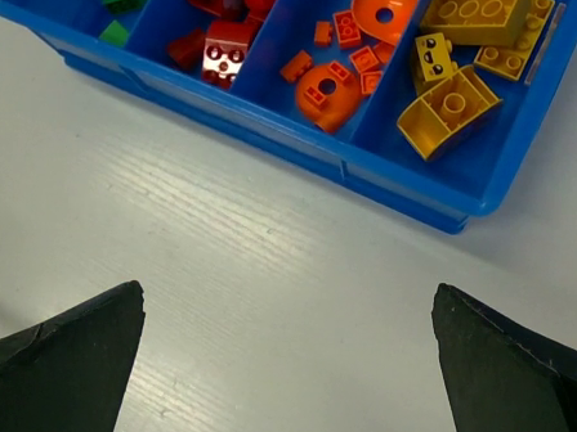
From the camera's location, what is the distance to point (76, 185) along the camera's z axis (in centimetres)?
39.5

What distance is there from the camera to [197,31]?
389 millimetres

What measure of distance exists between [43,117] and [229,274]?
20.2cm

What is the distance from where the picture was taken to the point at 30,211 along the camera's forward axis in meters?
0.397

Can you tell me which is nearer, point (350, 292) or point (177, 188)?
point (350, 292)

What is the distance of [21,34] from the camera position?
0.431 metres

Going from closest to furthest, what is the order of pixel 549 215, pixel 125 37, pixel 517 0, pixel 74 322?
pixel 74 322, pixel 517 0, pixel 549 215, pixel 125 37

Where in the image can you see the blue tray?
[269, 134]

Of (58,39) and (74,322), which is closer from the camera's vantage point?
(74,322)

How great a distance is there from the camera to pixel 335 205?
0.361 metres

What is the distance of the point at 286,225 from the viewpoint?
0.364 metres

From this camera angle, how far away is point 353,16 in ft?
1.191

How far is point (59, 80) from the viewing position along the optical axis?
416 millimetres

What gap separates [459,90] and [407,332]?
0.162 m

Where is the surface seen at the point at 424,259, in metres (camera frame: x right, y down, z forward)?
(0.093, 0.030, 0.344)

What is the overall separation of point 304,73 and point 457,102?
117mm

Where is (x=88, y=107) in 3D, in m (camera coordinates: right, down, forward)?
(-0.159, -0.086, 0.407)

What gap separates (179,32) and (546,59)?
9.95 inches
